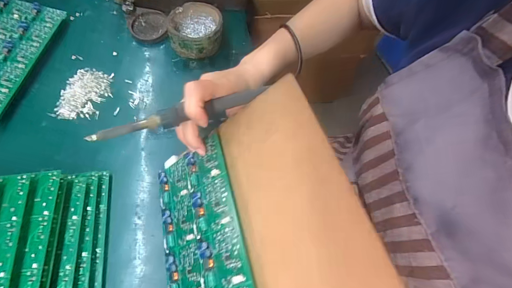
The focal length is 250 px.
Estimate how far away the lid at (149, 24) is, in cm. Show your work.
Edge pixels: (127, 26), (167, 26)
Real size across the view ~ 7.0 cm
Size in the image = 167 - 127 = 40 px
Depth = focal length * real size / size in the image = 250 * 7.0 / 40 = 43.8 cm
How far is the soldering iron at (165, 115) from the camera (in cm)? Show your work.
Edge pixels: (87, 136), (247, 103)
Real size across the view ~ 15.7 cm
Size in the image = sqrt((247 - 87)**2 + (136 - 103)**2) = 163 px
Depth = focal length * real size / size in the image = 250 * 15.7 / 163 = 24.1 cm
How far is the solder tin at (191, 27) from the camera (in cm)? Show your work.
Edge pixels: (194, 2), (194, 59)
Real size across the view ~ 9.6 cm
Size in the image = 59 - 2 = 57 px
Depth = focal length * real size / size in the image = 250 * 9.6 / 57 = 42.1 cm
